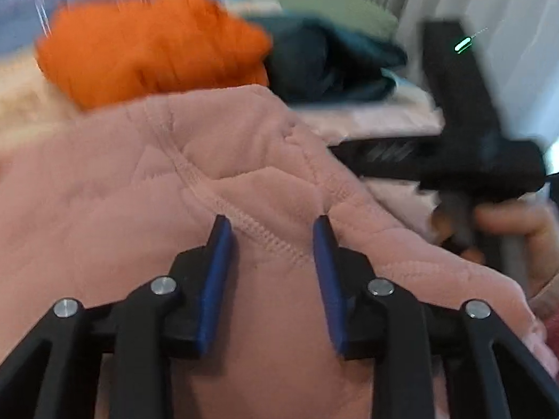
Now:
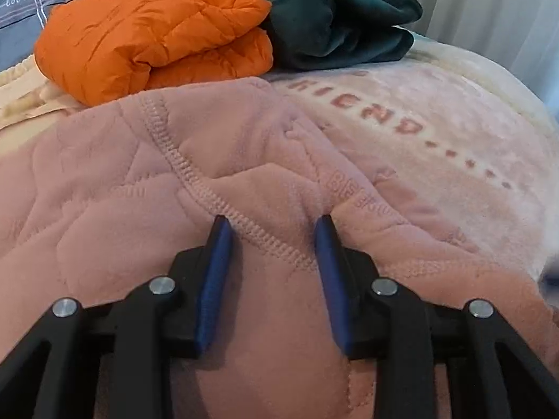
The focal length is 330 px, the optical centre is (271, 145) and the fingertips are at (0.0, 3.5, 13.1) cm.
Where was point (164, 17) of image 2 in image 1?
[176, 45]
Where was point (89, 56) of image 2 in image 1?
[98, 66]
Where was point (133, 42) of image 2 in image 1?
[146, 63]
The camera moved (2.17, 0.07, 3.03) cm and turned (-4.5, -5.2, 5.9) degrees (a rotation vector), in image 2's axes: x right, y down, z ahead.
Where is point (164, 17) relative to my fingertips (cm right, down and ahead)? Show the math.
Same point in image 1: (176, 45)
Lens distortion: too large to triangulate
Estimated depth ≈ 28.6 cm
Right of the camera ≈ -10.3 cm
Down from the camera ≈ -12.2 cm
From the fingertips = (right, down, depth) - fingertips = (-10.3, -12.2, 28.6) - (0.0, 3.5, 13.1) = (-10.3, -15.7, 15.5) cm
Between the fingers? no
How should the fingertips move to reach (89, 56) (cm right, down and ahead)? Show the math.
Same point in image 1: (98, 66)
Lens distortion: too large to triangulate
Estimated depth ≈ 26.9 cm
Right of the camera ≈ -17.1 cm
Down from the camera ≈ -8.4 cm
From the fingertips = (right, down, depth) - fingertips = (-17.1, -8.4, 26.9) - (0.0, 3.5, 13.1) = (-17.1, -11.9, 13.8) cm
Between the fingers? no
